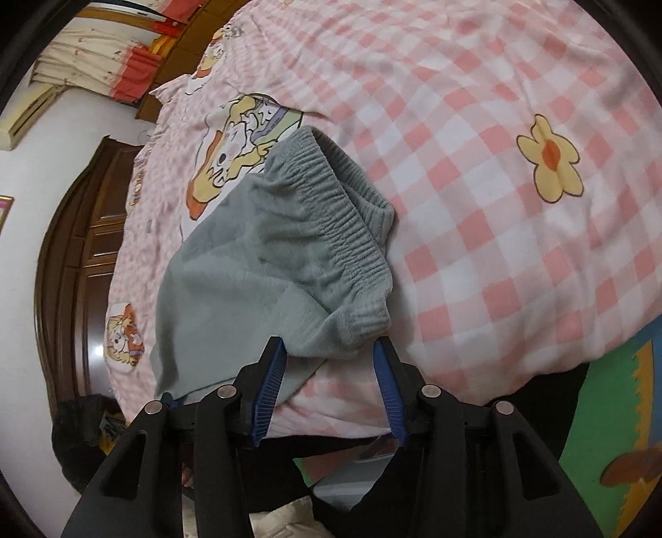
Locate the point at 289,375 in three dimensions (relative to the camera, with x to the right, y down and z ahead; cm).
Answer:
(-3.5, 7.8, 19.1)

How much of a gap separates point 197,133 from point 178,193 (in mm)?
139

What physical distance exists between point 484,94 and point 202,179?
364mm

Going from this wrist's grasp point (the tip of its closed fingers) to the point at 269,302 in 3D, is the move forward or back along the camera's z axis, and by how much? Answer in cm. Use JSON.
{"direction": "forward", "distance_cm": 6.5}

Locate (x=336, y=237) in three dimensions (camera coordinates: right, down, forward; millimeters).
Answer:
(2, -22, 141)

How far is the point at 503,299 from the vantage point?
0.328ft

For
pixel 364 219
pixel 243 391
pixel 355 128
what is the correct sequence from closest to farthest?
pixel 243 391 < pixel 364 219 < pixel 355 128

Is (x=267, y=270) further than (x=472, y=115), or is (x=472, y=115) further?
(x=267, y=270)

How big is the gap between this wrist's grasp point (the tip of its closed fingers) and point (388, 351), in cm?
3.3

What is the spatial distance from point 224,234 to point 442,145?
194 millimetres

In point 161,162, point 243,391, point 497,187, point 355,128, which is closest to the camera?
point 243,391

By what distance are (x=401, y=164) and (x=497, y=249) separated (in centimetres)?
7.5

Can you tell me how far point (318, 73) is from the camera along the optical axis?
0.661 feet

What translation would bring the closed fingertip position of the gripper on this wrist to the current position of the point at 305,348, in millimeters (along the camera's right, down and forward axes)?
(-17, 4, 15)

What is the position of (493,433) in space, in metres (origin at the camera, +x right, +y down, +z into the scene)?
(0.051, 0.049, 0.058)

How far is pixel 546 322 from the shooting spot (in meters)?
0.089

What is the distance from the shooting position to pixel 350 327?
13.1 centimetres

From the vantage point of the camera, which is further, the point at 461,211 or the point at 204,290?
the point at 204,290

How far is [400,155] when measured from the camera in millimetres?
139

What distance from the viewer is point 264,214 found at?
0.500 feet

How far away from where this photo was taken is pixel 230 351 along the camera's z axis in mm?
245

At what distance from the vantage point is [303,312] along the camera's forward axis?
16.0 cm

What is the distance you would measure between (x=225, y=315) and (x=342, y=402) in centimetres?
14.3

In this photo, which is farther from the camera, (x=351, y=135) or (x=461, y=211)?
(x=351, y=135)

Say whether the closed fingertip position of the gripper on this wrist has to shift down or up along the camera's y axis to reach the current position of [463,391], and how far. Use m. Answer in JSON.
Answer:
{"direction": "down", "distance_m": 0.025}

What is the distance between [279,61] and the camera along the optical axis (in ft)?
0.808

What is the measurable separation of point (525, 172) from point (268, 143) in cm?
24.0
